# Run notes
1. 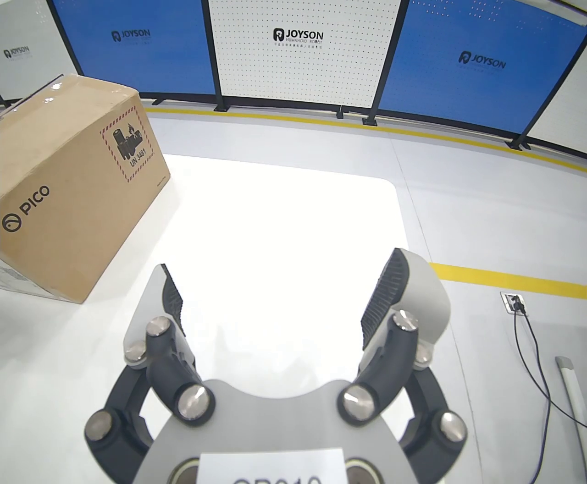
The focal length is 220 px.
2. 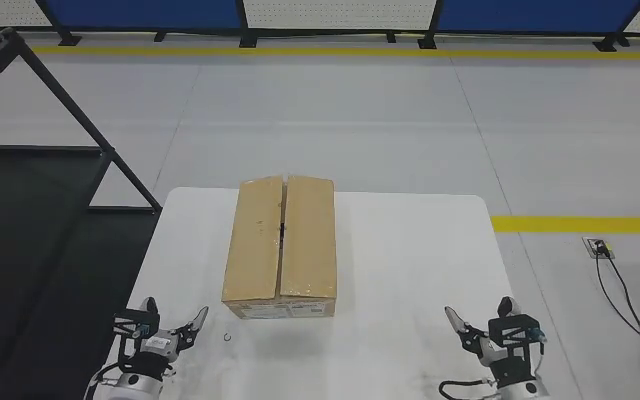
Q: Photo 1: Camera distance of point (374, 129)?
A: Roughly 2.04 m from the viewpoint.
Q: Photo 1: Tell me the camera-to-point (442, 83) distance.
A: Approximately 1.86 m.
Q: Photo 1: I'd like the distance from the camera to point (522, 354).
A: It's roughly 0.97 m from the lens.
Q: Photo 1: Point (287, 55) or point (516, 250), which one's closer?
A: It's point (516, 250).
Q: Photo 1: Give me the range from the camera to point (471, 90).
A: Looks like 1.87 m.
